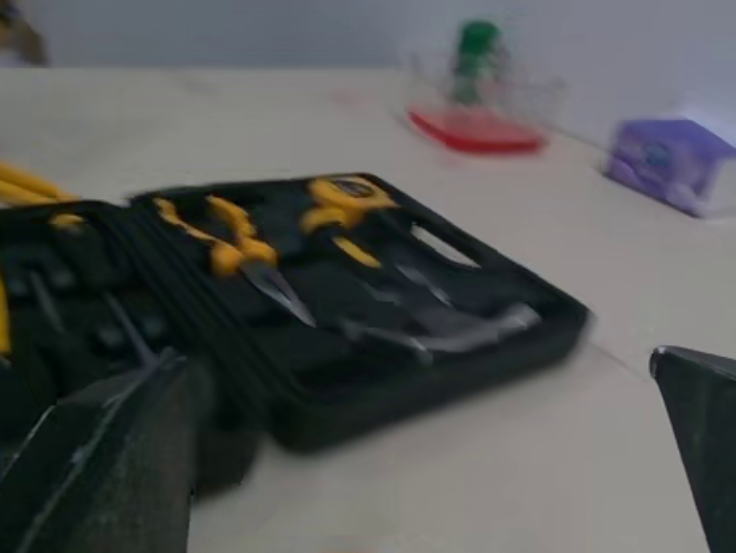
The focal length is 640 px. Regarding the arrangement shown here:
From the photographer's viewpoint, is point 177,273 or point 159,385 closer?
point 159,385

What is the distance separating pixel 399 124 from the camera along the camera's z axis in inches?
28.92

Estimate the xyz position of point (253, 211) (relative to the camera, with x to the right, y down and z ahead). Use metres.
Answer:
(-0.074, -0.041, 0.416)

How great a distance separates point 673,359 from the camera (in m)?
0.094

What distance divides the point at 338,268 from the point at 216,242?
70mm

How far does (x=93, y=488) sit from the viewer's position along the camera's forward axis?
6.1 centimetres

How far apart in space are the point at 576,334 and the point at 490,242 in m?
0.136

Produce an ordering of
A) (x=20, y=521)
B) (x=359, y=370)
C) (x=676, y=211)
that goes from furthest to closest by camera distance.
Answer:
1. (x=676, y=211)
2. (x=359, y=370)
3. (x=20, y=521)

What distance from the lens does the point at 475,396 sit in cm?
29.2

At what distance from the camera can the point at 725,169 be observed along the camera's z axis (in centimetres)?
60.8

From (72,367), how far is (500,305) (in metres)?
0.210

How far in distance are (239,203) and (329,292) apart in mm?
133

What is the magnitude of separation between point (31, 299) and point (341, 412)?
0.538 feet

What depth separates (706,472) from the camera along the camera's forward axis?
8.4 cm

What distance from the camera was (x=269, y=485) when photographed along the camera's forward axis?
23.0 centimetres

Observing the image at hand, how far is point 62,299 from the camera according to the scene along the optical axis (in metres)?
0.310

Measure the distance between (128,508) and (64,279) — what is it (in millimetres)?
282

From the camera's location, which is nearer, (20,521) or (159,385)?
(20,521)

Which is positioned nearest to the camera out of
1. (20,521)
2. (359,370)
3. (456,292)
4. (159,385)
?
(20,521)

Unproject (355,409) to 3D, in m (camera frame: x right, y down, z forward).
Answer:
(-0.005, 0.054, 0.257)

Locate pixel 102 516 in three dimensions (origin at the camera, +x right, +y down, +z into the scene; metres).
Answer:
(-0.026, 0.023, 0.062)

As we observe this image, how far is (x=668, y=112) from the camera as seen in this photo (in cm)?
68.8
